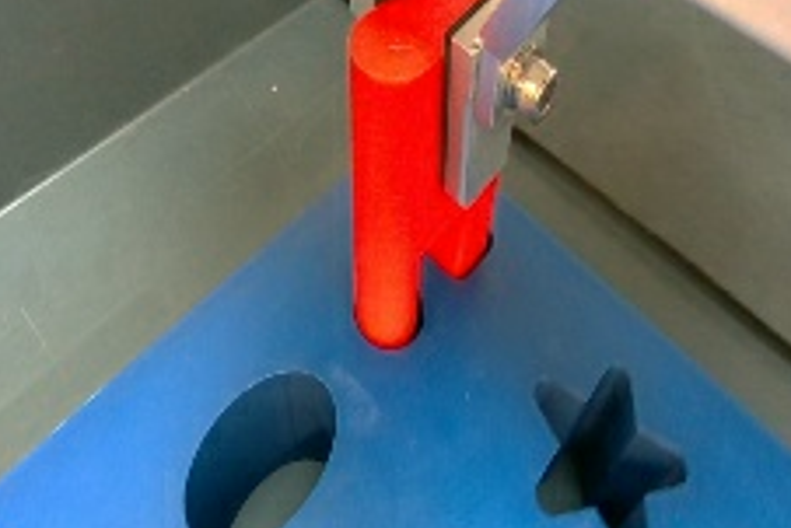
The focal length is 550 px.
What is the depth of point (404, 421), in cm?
15.9
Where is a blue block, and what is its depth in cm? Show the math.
Pixel: (425, 508)
Opposite edges: (47, 442), (775, 442)
Size in pixels = 775 - 47 = 728 px
Physical size ≈ 21.1 cm
Depth = focal length * physical size / size in pixels = 550 * 21.1 / 728 = 15.9 cm
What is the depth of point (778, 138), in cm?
23.4
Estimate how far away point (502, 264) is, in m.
0.190
